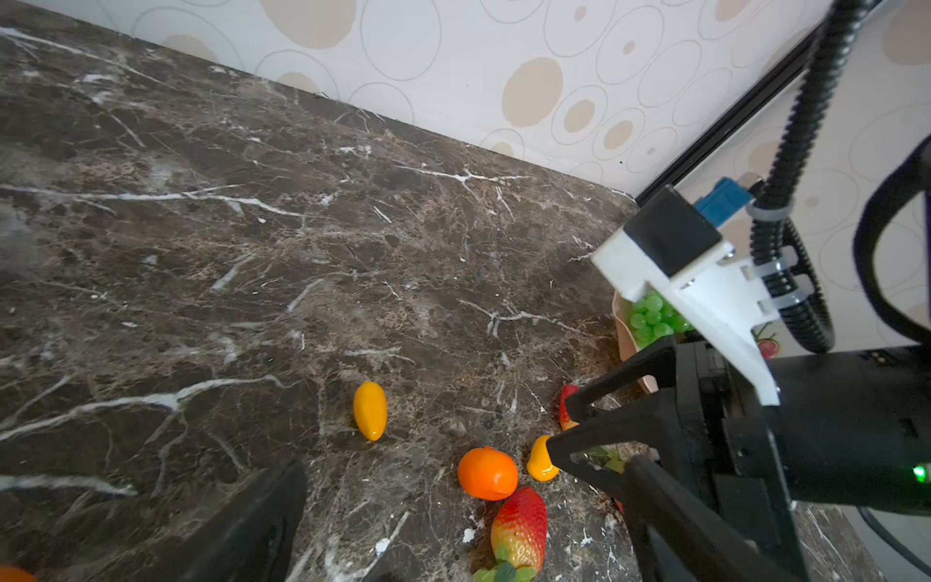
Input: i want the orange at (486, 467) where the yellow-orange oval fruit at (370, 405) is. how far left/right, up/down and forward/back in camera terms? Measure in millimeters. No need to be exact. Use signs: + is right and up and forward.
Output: -83, 42, -1
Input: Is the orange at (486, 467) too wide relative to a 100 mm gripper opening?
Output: No.
